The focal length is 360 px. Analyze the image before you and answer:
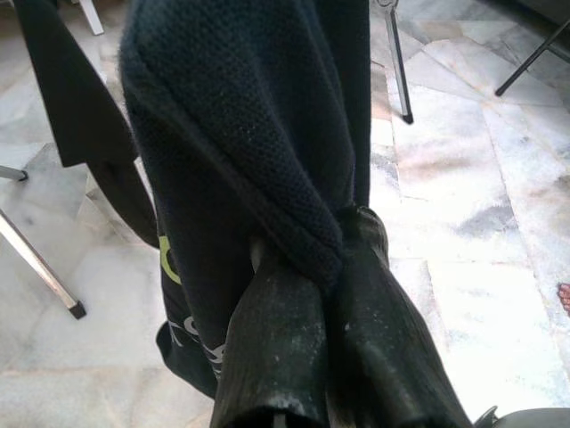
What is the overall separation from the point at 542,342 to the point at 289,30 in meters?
1.02

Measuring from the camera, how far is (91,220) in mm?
950

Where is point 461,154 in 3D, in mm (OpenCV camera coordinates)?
(578, -197, 1164)

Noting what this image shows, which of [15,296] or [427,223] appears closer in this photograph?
[15,296]

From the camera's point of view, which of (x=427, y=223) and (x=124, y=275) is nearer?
(x=124, y=275)

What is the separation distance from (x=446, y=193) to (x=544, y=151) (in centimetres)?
43.3

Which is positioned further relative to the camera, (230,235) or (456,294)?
(456,294)

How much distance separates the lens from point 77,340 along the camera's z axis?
30.96 inches

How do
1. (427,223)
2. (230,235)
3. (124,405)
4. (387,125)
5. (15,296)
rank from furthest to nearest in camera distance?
1. (387,125)
2. (427,223)
3. (15,296)
4. (124,405)
5. (230,235)

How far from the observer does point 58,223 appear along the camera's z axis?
0.94 m

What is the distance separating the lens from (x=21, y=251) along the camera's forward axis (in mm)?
746

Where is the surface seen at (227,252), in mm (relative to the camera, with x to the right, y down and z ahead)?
(-15, 10, 89)

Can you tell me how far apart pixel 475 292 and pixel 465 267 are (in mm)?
70

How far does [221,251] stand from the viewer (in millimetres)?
89

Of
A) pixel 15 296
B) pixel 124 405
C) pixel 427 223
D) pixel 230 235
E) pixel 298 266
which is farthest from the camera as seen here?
pixel 427 223

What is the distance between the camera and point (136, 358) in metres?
0.77

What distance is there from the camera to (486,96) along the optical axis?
1.33m

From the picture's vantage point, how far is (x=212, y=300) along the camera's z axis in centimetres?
10.4

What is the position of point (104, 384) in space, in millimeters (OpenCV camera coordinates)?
(-386, 360, 740)

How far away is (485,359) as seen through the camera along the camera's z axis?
30.97 inches

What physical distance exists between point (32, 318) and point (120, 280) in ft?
0.67

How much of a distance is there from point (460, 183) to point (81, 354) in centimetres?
111.7

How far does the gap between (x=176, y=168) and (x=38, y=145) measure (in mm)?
1270
